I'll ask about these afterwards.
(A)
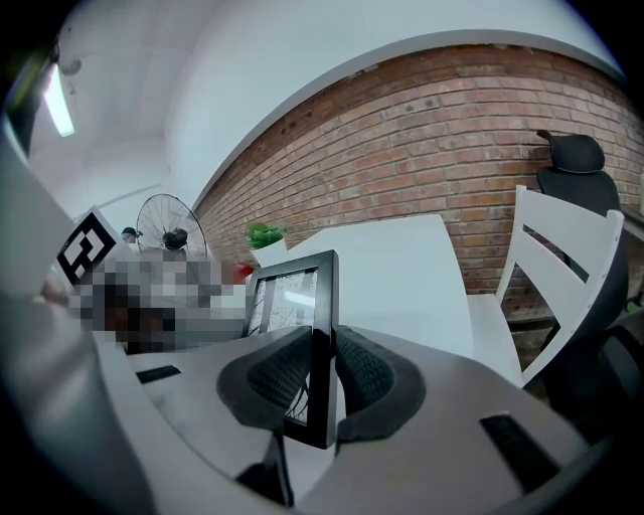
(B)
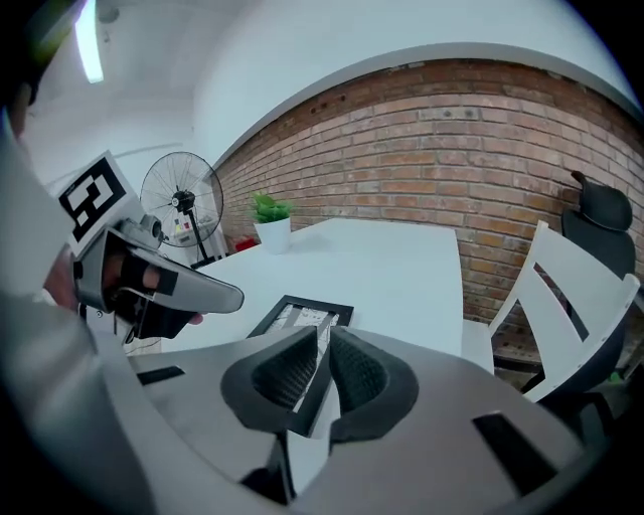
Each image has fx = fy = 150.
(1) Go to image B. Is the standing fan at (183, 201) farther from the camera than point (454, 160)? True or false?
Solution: true
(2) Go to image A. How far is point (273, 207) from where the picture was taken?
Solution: around 1.045 m
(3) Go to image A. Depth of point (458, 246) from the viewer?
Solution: around 0.553 m
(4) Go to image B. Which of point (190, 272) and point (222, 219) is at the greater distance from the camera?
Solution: point (222, 219)
